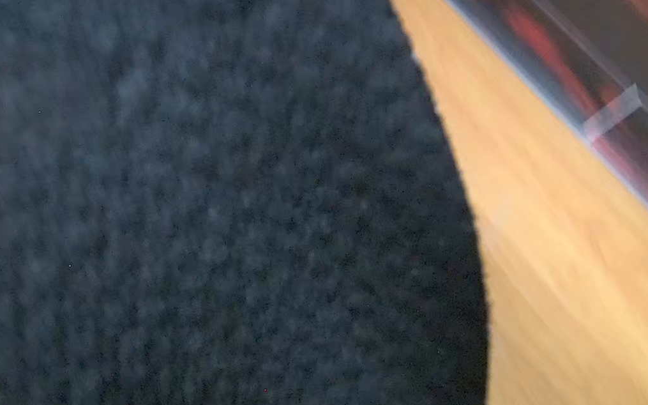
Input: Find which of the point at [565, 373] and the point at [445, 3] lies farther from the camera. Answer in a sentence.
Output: Of the pair the point at [565, 373] and the point at [445, 3], the one farther out is the point at [445, 3].
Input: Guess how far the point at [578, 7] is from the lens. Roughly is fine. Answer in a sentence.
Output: Measured from the camera, the point at [578, 7] is 42 centimetres away.
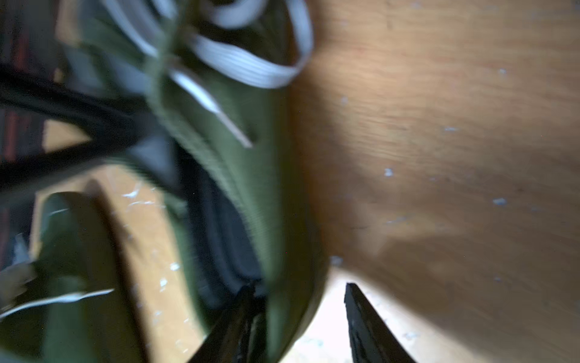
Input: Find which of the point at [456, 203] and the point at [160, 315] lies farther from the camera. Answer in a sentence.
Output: Of the pair the point at [456, 203] and the point at [160, 315], the one farther out is the point at [160, 315].
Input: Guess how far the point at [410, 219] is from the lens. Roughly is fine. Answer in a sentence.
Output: Measured from the camera, the point at [410, 219] is 10 centimetres away.
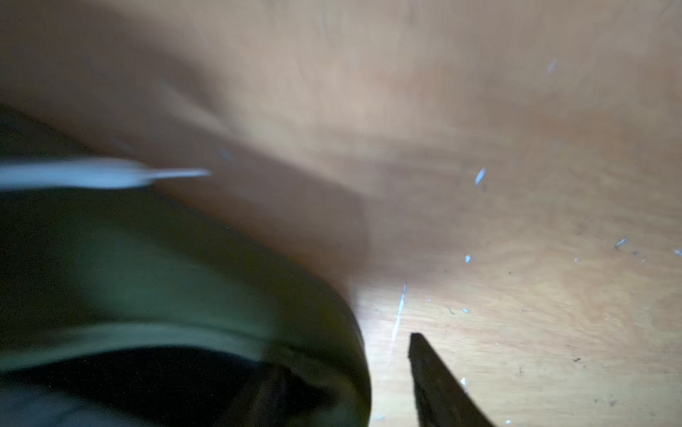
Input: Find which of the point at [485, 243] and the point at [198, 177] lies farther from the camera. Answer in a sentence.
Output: Of the pair the point at [485, 243] and the point at [198, 177], the one farther out is the point at [485, 243].
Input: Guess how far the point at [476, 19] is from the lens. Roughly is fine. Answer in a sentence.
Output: Measured from the camera, the point at [476, 19] is 13 centimetres away.
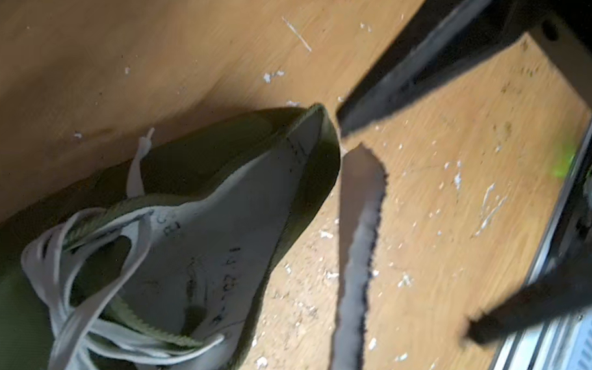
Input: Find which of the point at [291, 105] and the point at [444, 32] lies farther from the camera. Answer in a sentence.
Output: Of the pair the point at [291, 105] and the point at [444, 32], the one farther out is the point at [291, 105].
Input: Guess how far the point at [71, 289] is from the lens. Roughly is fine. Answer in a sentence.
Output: Measured from the camera, the point at [71, 289] is 19 centimetres away.
